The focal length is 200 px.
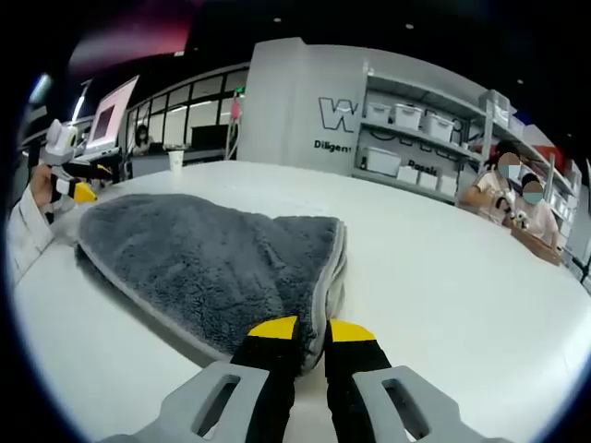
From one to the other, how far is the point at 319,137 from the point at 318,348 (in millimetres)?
2737

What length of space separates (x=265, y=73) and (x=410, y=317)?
3128 millimetres

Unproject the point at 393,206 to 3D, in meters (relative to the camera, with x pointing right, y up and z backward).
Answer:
(0.256, 0.071, -0.534)

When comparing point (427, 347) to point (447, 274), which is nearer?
point (427, 347)

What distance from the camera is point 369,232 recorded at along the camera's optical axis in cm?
32.3

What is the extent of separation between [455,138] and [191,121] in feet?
16.349

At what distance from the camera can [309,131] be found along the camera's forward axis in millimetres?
2467

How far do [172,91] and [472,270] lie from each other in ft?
19.230

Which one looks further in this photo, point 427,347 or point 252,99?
point 252,99

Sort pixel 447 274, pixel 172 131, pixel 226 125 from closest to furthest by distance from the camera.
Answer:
pixel 447 274, pixel 226 125, pixel 172 131

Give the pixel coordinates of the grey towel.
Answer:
(208, 264)

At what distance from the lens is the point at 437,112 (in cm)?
184.4

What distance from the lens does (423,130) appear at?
1.641m

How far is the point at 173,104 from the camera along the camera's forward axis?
10.672 ft

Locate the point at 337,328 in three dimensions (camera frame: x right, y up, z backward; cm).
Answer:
(1.7, -5.3, -9.6)

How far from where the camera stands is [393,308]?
0.161 m

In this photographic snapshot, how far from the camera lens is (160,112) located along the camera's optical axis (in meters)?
3.393

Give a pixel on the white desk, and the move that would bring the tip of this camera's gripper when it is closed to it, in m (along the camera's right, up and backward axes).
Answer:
[444, 305], offset (0.139, -0.027, -0.036)

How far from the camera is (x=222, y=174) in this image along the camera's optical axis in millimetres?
638
